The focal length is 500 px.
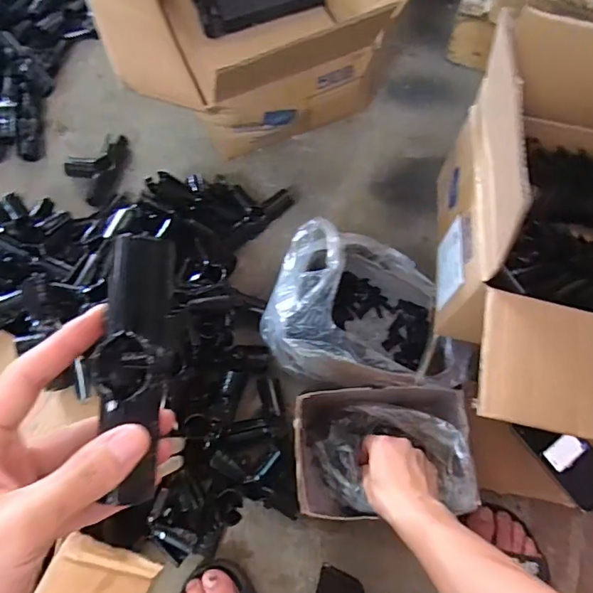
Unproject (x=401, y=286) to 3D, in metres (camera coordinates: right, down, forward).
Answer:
(0.158, -0.016, 0.748)

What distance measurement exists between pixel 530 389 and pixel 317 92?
559mm

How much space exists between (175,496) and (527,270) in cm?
50.2

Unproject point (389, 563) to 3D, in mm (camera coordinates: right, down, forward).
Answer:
(117, 337, 626)

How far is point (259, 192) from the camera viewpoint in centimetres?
86.0

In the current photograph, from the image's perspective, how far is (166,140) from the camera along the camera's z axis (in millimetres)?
899

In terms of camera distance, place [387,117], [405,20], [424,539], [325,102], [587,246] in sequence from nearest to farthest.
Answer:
[424,539], [587,246], [325,102], [387,117], [405,20]

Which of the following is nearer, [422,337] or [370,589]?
[370,589]

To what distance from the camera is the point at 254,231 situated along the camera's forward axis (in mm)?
794

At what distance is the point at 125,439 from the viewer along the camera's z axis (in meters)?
0.226

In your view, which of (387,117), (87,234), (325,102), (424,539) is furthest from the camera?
(387,117)

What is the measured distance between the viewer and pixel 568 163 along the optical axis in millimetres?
660

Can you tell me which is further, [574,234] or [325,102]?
[325,102]

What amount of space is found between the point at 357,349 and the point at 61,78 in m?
0.756

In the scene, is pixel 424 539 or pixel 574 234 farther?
pixel 574 234

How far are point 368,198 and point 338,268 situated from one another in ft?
0.879

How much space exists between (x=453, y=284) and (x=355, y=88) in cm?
42.4

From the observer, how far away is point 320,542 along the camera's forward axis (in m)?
0.636

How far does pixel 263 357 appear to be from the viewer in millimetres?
723

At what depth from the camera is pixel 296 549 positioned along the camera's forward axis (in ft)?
2.071

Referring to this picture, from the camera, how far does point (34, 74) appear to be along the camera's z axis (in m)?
0.894

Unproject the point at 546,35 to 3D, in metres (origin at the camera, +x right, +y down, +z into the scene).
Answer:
(0.302, -0.316, 0.598)

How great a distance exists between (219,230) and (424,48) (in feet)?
1.899
